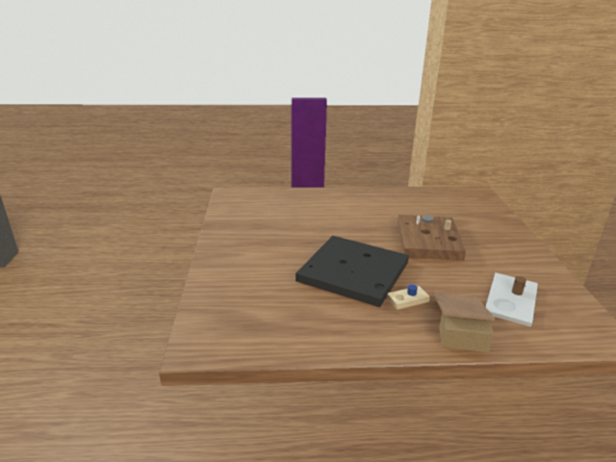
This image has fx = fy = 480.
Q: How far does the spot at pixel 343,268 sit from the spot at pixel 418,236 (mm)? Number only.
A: 202
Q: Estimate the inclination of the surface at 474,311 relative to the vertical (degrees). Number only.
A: 69
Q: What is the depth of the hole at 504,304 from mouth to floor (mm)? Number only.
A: 4
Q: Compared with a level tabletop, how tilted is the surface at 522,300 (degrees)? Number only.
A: 0
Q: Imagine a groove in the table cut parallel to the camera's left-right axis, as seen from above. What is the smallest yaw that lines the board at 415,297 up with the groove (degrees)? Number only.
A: 21
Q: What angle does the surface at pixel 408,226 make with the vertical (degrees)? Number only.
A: 90
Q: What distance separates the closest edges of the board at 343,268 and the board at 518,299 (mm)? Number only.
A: 160
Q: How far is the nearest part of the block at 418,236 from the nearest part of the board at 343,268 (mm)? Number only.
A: 15
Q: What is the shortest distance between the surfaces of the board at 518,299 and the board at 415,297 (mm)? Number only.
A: 92
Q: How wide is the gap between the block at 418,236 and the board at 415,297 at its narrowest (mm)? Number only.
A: 113
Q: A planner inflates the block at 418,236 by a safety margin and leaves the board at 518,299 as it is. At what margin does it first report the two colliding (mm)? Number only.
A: 70
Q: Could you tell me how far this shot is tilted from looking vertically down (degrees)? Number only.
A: 61
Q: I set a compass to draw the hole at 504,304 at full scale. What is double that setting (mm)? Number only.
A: 37
